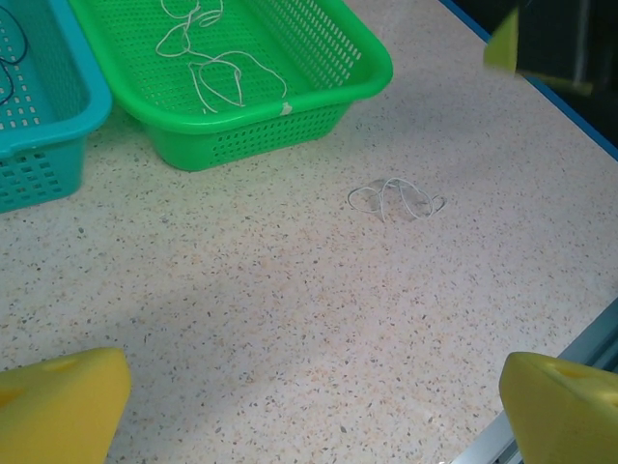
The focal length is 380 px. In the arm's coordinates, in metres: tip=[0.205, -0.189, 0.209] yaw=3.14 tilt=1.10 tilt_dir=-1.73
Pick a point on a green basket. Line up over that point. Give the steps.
Green basket: at (329, 58)
Spot straight below the gripper: (232, 442)
Error right in the picture: about 0.055 m
Error up in the picture: about 0.375 m
Picture right, in the arm's axes = (cos(yaw), sin(yaw)) = (cos(3.14), sin(3.14)) = (-1.000, 0.002)
Picture up, in the arm's axes = (-sin(yaw), cos(yaw)) = (-0.002, -1.000)
Move = error right * picture right + error up * picture up = 0.055 * (-1.000, 0.002) + 0.375 * (-0.002, -1.000) = (-0.056, -0.375) m
New position = tip + move = (0.205, -0.189) + (-0.056, -0.375) = (0.149, -0.564) m
Distance to move = sqrt((-0.056)^2 + (-0.375)^2) = 0.379 m
Lined up to begin with (within 0.02 m)? 0.379 >= 0.02, so no
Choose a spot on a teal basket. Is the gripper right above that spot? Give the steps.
Teal basket: at (56, 87)
Spot straight below the gripper: (232, 442)
Error right in the picture: about -0.185 m
Error up in the picture: about 0.253 m
Picture right, in the arm's axes = (cos(yaw), sin(yaw)) = (cos(3.14), sin(3.14)) = (-1.000, 0.002)
Picture up, in the arm's axes = (-sin(yaw), cos(yaw)) = (-0.002, -1.000)
Move = error right * picture right + error up * picture up = -0.185 * (-1.000, 0.002) + 0.253 * (-0.002, -1.000) = (0.184, -0.253) m
New position = tip + move = (0.205, -0.189) + (0.184, -0.253) = (0.389, -0.442) m
Distance to move = sqrt(0.184^2 + (-0.253)^2) = 0.313 m
Lined up (within 0.02 m)? 0.313 >= 0.02, so no
